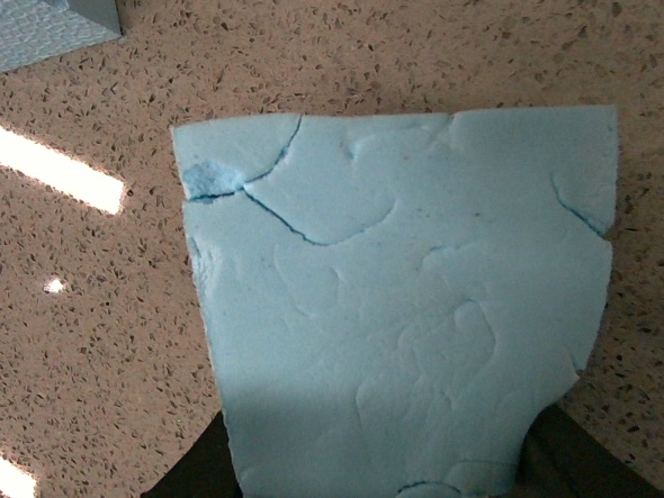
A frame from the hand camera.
Camera-to-point (x=316, y=30) range?
Options: 29 cm | 14 cm
14 cm
Is point (x=613, y=306) more distant from the camera than 30 cm?
Options: No | Yes
No
Can you tell if point (x=80, y=281) is closer to the camera than point (x=555, y=82)?
Options: No | Yes
No
